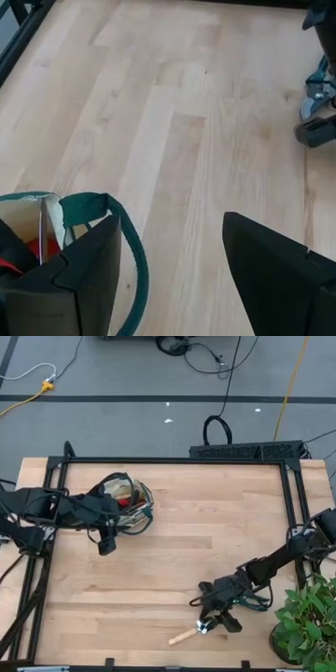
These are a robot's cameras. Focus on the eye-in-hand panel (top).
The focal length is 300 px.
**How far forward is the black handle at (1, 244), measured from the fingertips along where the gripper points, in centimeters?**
11.0 cm

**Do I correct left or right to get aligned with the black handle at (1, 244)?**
left

